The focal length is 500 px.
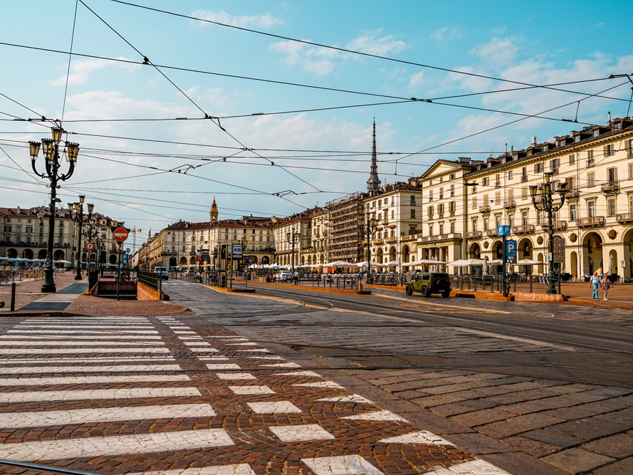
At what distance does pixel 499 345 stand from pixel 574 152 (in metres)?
52.1

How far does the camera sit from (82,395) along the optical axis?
5.41 m

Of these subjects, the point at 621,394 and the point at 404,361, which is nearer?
the point at 621,394

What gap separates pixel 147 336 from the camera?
10.2 metres

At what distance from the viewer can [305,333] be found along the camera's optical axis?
37.7 feet

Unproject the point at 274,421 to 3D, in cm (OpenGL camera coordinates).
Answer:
(-40, -175, -469)

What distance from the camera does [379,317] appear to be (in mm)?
16330

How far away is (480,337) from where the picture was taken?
1125 centimetres

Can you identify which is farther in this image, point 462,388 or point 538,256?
point 538,256

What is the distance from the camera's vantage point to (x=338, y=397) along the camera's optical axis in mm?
5653

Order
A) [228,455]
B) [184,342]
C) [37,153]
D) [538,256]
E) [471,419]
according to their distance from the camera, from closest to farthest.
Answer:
1. [228,455]
2. [471,419]
3. [184,342]
4. [37,153]
5. [538,256]

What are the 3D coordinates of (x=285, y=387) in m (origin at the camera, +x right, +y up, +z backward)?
(-0.38, -1.84, -6.10)

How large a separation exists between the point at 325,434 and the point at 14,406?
315 cm

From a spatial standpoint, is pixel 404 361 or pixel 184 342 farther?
pixel 184 342

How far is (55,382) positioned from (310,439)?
3583 mm

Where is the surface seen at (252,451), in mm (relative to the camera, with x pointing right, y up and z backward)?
(-504, -1684, -3891)

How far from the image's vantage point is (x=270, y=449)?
13.0 feet

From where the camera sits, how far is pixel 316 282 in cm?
5657

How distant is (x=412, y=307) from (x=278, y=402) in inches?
699

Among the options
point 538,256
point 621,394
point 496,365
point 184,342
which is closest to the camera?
point 621,394

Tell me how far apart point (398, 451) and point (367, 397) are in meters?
1.71

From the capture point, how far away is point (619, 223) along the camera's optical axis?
48.7m

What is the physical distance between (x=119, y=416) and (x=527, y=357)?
6852 mm
